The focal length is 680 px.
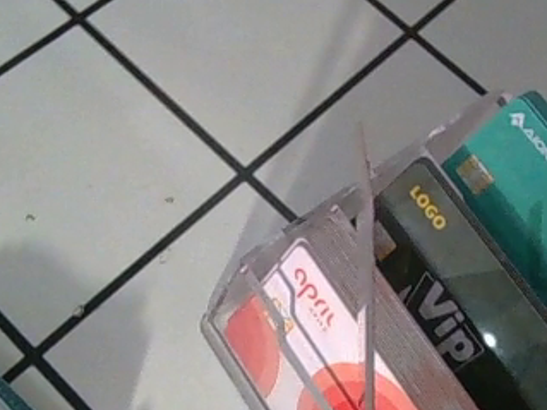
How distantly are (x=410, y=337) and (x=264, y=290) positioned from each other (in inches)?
1.99

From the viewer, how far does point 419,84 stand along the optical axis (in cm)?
28.7

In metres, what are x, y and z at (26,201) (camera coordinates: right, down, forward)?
(-0.091, -0.001, 0.263)

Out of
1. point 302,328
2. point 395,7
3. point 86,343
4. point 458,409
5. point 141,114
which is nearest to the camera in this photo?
point 458,409

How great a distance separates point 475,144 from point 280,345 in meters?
0.089

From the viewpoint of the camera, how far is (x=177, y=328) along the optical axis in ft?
0.801

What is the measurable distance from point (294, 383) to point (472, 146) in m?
0.094

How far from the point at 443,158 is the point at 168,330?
0.113 m

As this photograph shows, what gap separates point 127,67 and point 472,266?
6.56 inches

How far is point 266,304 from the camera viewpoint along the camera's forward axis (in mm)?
216

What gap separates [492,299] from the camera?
0.192 meters

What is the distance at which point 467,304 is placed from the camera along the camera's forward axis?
0.646ft

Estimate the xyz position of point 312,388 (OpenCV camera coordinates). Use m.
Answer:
(0.012, 0.057, 0.206)

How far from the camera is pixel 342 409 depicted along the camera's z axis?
19.8 centimetres

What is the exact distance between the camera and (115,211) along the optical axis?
26.2 centimetres

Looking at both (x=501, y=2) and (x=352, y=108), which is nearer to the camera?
(x=352, y=108)

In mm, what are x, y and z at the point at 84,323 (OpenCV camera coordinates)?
(-66, 42, 245)

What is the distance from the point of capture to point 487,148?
207mm

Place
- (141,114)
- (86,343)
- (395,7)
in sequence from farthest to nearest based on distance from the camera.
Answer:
(395,7)
(141,114)
(86,343)

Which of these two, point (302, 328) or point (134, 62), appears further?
point (134, 62)

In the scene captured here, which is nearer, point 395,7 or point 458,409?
point 458,409

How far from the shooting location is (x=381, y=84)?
28.7 centimetres
